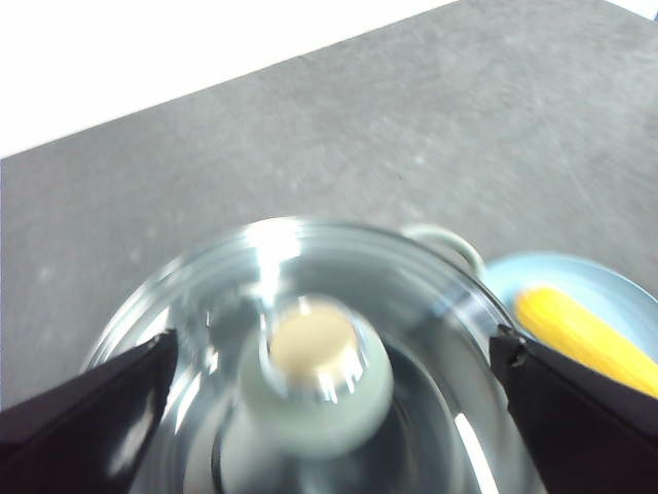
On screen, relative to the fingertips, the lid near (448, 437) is lower.
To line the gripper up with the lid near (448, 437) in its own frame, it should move 7.4 cm right and 15.4 cm down.
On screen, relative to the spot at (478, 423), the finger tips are higher.
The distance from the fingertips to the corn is 31.6 cm.
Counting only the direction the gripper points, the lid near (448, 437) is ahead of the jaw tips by 13.1 cm.
